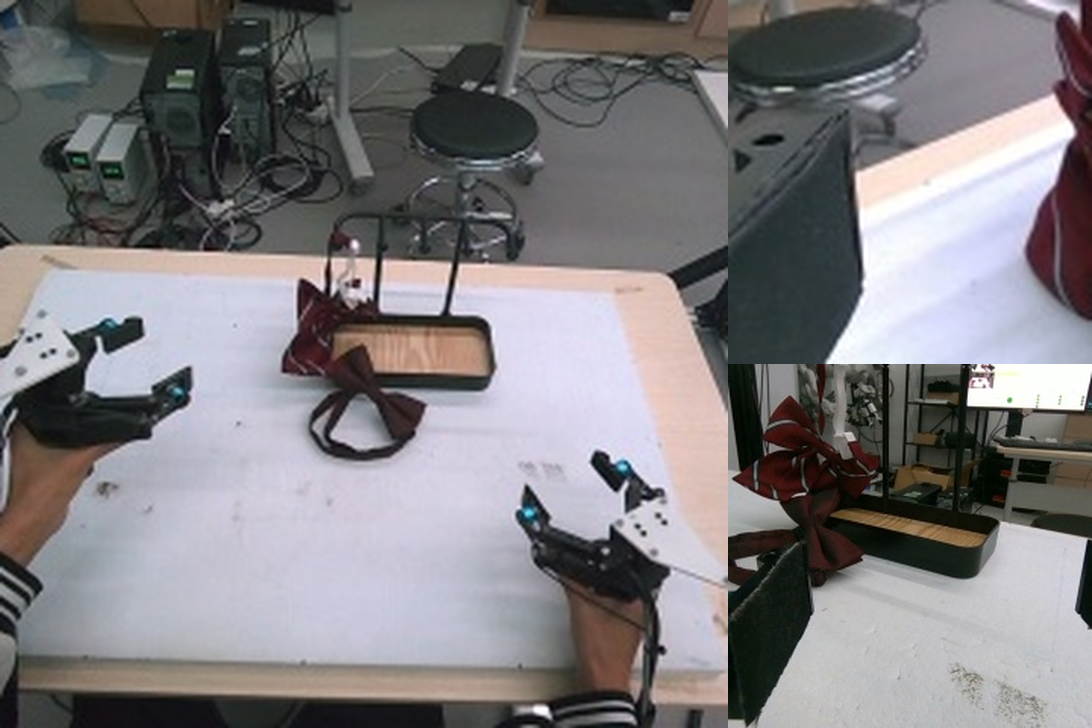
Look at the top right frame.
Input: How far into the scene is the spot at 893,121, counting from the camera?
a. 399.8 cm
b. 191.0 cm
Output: b.
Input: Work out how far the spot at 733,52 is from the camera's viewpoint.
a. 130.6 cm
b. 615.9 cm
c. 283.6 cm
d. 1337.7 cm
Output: a.
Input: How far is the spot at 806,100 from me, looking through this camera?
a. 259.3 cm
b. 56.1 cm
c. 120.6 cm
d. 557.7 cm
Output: c.
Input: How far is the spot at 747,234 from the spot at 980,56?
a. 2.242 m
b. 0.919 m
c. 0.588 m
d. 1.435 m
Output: a.
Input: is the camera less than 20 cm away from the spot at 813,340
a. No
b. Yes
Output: b.
